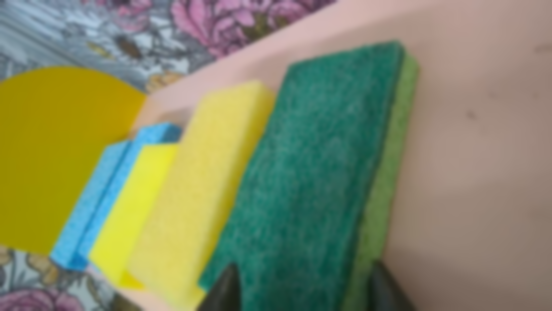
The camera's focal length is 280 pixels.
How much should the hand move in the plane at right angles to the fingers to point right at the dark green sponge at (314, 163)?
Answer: Move the gripper 0.5 centimetres to the right and 2.2 centimetres up.
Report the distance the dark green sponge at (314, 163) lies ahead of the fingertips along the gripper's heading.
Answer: 2.9 centimetres from the fingertips.
